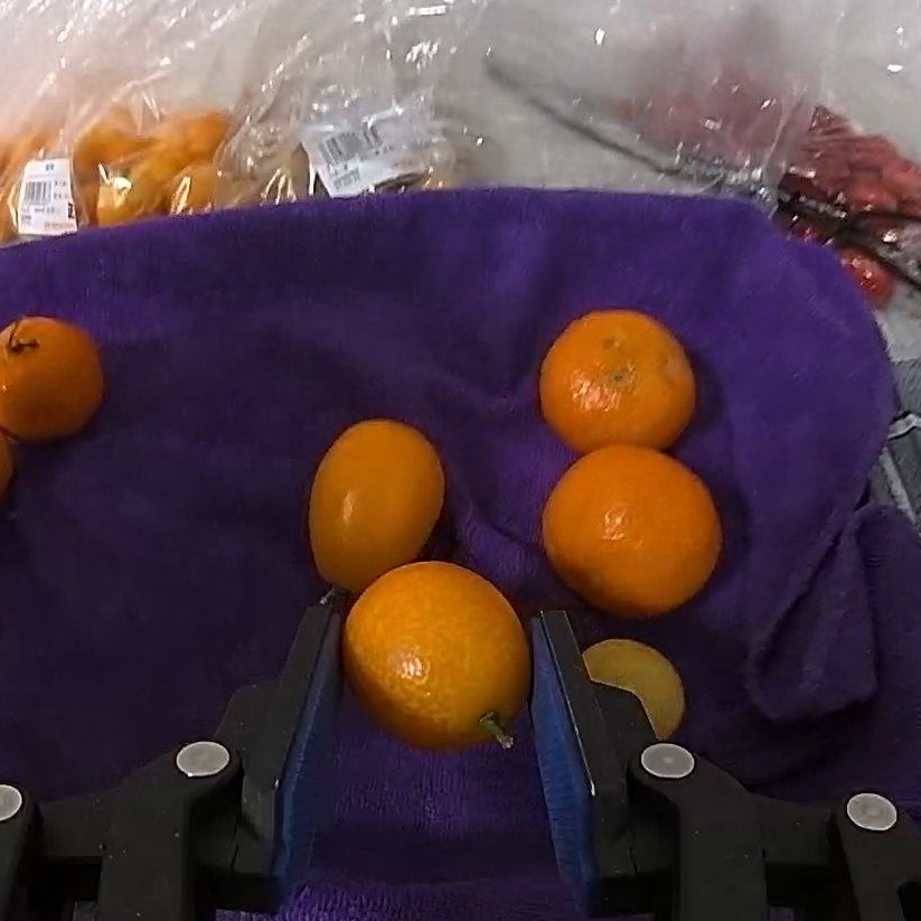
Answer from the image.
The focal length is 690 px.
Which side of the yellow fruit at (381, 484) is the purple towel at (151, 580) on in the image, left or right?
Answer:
left
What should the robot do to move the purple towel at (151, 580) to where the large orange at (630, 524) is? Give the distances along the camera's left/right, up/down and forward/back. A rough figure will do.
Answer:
right 12 cm, up 2 cm and back 4 cm
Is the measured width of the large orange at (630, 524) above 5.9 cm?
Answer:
no
